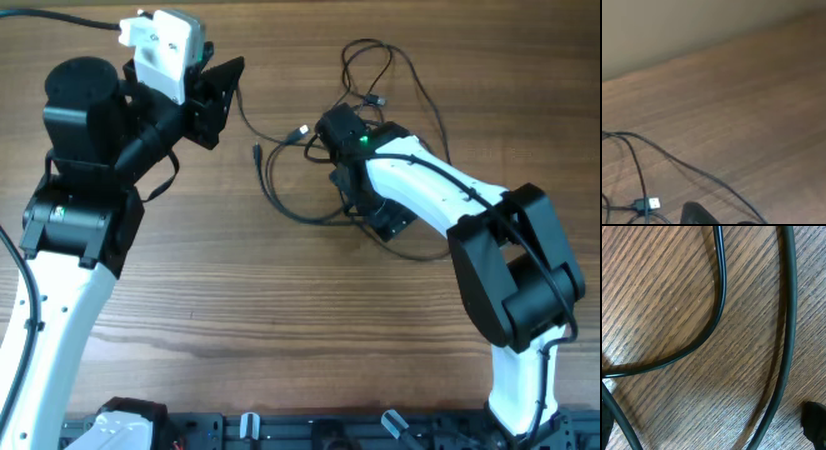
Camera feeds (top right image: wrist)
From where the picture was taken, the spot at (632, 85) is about 26.5 in away.
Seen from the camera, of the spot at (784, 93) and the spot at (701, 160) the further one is the spot at (784, 93).
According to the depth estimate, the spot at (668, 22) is 27.7 in from the camera.
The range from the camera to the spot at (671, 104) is 26.3 in.
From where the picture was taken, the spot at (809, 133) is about 28.0 in away.
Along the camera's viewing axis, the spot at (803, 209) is 23.7 in out.
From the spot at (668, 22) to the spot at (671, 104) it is 5.4 in.
